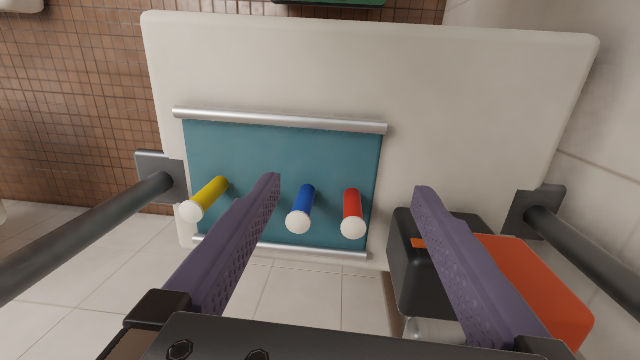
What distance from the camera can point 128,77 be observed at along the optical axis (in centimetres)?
119.0

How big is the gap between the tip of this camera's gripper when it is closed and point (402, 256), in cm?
22.1

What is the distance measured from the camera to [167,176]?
44.2 centimetres

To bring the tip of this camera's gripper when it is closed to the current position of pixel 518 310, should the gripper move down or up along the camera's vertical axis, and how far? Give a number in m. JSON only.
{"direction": "down", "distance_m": 0.031}

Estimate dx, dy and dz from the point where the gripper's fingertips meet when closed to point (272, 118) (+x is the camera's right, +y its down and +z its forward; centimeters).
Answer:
(-8.1, -9.2, 20.5)

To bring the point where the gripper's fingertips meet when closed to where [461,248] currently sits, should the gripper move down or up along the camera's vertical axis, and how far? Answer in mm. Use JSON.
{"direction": "down", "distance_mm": 20}

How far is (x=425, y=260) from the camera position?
0.310 metres

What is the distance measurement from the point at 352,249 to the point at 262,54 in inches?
13.02

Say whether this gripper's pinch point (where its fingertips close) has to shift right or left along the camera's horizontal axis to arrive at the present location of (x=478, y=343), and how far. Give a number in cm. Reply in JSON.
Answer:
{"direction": "right", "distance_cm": 3.2}

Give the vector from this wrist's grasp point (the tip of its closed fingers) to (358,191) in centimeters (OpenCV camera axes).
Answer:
(4.3, 1.1, 24.7)

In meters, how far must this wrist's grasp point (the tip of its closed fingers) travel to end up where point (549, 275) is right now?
0.191

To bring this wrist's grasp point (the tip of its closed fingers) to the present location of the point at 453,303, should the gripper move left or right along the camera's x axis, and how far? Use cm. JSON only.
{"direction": "right", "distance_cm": 3.4}

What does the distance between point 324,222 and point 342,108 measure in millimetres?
185

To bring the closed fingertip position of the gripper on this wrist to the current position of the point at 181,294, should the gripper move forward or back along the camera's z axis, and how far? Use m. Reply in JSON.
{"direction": "back", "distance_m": 0.094}

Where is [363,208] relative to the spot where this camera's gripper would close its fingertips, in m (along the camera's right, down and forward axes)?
(0.054, 0.039, 0.262)

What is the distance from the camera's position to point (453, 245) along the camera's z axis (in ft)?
0.352

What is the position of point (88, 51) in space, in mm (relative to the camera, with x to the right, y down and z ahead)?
(-997, -553, 1162)

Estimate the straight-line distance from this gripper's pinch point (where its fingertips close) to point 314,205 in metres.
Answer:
0.271

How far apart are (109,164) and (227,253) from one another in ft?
5.407

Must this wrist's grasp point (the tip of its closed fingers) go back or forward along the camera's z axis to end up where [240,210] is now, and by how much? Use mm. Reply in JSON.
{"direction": "back", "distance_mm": 47}
